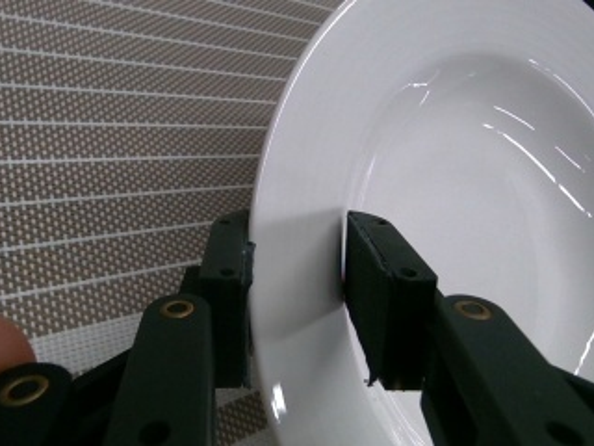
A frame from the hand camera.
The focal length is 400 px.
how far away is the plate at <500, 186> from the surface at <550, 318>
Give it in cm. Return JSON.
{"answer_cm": 6.1}
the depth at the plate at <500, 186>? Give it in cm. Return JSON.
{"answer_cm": 17.7}
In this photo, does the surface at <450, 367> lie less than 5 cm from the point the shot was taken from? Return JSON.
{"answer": false}
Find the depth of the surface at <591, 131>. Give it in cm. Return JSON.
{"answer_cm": 17.2}
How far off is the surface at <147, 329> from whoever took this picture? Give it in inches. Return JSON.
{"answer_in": 2.5}
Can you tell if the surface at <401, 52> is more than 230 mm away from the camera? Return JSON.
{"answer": false}
